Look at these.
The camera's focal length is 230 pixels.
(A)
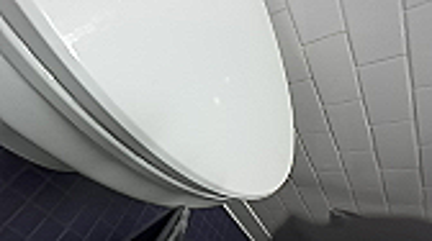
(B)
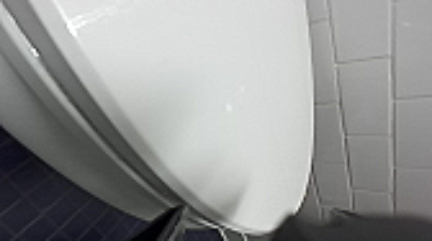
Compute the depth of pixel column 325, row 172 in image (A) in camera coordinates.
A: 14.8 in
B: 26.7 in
B
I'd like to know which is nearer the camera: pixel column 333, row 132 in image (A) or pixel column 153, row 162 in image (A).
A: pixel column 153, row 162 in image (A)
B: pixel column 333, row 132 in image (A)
A
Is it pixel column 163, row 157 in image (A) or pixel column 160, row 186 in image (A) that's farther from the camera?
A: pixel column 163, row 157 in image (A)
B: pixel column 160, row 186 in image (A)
B
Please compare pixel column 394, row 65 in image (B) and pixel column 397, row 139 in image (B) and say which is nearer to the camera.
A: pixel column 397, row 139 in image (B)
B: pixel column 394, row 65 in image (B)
B
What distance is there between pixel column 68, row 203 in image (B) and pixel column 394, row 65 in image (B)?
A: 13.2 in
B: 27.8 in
B
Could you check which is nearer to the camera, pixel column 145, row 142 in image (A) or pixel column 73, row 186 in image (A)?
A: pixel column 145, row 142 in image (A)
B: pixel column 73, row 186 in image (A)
A
